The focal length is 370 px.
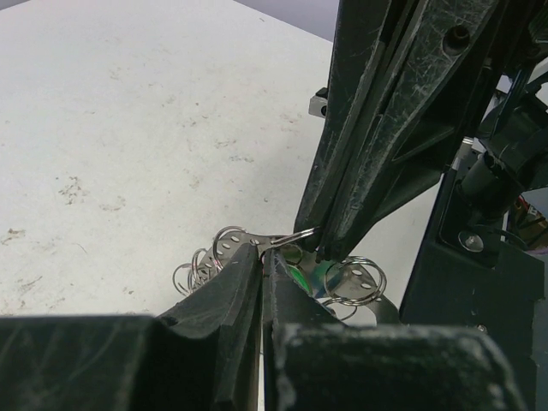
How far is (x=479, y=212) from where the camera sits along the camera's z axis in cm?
45.0

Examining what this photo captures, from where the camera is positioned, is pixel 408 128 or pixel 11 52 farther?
pixel 11 52

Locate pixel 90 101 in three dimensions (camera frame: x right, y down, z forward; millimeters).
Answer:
(-237, -134, 477)

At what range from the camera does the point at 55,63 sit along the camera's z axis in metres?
0.51

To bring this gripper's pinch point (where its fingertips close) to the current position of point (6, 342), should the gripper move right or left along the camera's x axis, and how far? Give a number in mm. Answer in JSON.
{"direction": "left", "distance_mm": 19}

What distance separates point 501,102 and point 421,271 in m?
0.20

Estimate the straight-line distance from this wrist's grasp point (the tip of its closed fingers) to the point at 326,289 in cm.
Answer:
3.2

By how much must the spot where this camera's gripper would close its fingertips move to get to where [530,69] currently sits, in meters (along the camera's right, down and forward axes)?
(0.162, -0.102, 0.076)

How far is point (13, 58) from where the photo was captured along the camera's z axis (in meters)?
0.50

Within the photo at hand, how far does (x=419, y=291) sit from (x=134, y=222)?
0.983 feet

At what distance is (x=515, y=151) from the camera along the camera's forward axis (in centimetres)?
37.3

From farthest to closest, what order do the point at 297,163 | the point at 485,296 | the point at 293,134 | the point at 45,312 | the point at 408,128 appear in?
the point at 293,134, the point at 297,163, the point at 485,296, the point at 45,312, the point at 408,128

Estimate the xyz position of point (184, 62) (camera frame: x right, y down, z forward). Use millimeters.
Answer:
(-136, -217, 566)

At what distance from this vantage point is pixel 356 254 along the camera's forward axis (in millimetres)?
397

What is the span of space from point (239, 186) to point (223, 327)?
1.198ft

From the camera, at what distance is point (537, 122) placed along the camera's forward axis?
360 millimetres

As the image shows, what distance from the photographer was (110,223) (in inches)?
14.52

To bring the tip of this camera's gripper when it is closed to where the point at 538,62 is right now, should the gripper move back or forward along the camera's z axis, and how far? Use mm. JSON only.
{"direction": "forward", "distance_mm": 70}

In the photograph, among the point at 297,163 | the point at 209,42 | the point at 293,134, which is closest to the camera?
the point at 297,163

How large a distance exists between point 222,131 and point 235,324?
1.406 feet

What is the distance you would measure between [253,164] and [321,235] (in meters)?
0.33

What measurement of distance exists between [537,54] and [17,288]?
41.6 centimetres

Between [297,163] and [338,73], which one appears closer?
[338,73]

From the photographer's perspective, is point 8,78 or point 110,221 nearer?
point 110,221

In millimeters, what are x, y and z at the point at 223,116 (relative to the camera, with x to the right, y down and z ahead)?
(-68, -119, 500)

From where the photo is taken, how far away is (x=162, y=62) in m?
0.56

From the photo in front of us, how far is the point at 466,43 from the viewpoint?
11.7 centimetres
